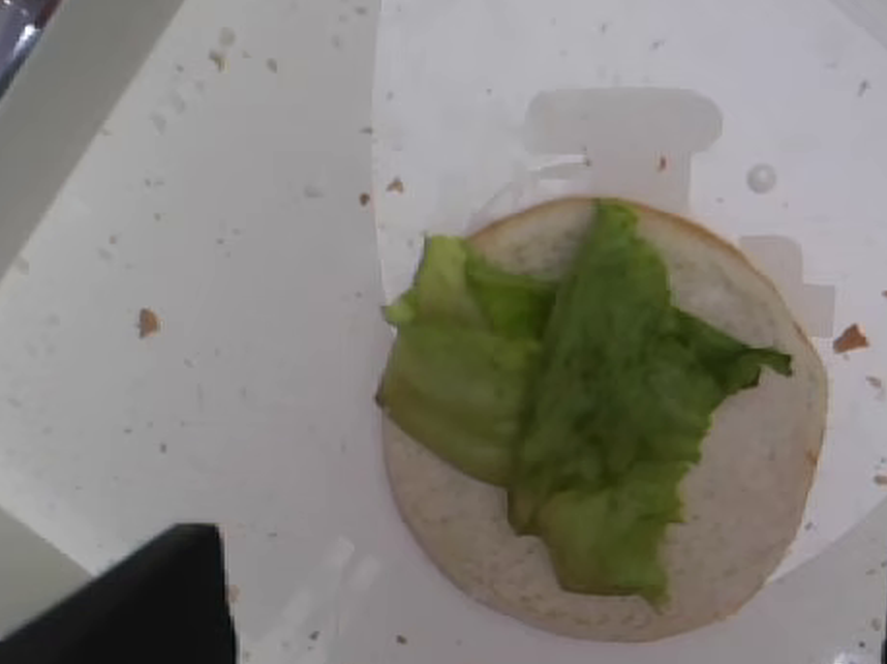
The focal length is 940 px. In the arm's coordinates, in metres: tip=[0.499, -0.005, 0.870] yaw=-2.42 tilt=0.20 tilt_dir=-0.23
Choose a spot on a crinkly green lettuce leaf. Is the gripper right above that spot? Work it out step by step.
Crinkly green lettuce leaf: pixel (566, 397)
Spot straight below the gripper: (597, 431)
Offset right in the picture ≈ -0.006 m
Offset up in the picture ≈ 0.007 m
Picture right, in the arm's axes = (cos(yaw), sin(yaw)) = (cos(-2.42), sin(-2.42)) = (-0.751, -0.661)
Picture up, in the arm's axes = (-sin(yaw), cos(yaw)) = (0.661, -0.751)
Move = offset right · picture right + offset up · picture up = -0.006 · (-0.751, -0.661) + 0.007 · (0.661, -0.751) = (0.009, -0.001) m
New position = tip + move = (0.499, -0.005) + (0.009, -0.001) = (0.508, -0.006) m
Distance to move = √(0.009² + (-0.001)²) = 0.009 m
Lined up (within 0.02 m)? 0.009 < 0.02, so yes
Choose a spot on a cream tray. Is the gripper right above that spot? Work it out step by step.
Cream tray: pixel (188, 252)
Spot straight below the gripper: (597, 431)
Offset right in the picture ≈ -0.092 m
Offset up in the picture ≈ 0.030 m
Picture right, in the arm's axes = (cos(yaw), sin(yaw)) = (cos(-2.42), sin(-2.42)) = (-0.751, -0.661)
Picture up, in the arm's axes = (-sin(yaw), cos(yaw)) = (0.661, -0.751)
Move = offset right · picture right + offset up · picture up = -0.092 · (-0.751, -0.661) + 0.030 · (0.661, -0.751) = (0.089, 0.038) m
New position = tip + move = (0.499, -0.005) + (0.089, 0.038) = (0.588, 0.033) m
Distance to move = √(0.089² + 0.038²) = 0.097 m
Lined up (within 0.02 m)? 0.097 ≥ 0.02, so no
